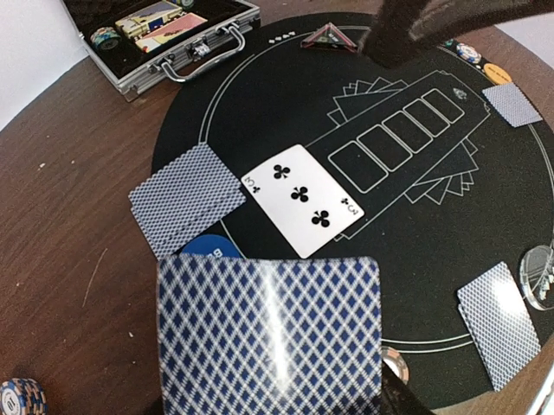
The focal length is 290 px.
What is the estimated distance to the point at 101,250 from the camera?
21.8 cm

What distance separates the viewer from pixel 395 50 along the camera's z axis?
7.7 centimetres

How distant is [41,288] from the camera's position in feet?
0.66

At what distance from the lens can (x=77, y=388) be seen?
0.17 m

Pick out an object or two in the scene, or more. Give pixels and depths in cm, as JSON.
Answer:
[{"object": "face-down card", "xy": [186, 200], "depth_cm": 23.1}]

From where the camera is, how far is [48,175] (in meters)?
0.25

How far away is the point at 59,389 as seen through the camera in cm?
16.6

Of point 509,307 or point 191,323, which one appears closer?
point 191,323

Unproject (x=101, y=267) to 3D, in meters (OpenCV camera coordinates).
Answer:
(-0.155, 0.044, 0.211)

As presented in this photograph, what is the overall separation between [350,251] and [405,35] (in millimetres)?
162

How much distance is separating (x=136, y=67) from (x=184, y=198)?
17.6 cm

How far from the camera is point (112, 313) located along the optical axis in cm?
19.6

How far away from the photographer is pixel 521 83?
309 millimetres

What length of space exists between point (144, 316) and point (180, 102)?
8.43 inches

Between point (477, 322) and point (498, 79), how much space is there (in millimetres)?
332

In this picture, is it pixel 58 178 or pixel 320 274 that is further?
pixel 58 178

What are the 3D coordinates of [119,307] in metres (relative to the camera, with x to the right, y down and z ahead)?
(-0.130, 0.072, 0.198)

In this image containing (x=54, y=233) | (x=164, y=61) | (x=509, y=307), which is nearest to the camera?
(x=509, y=307)
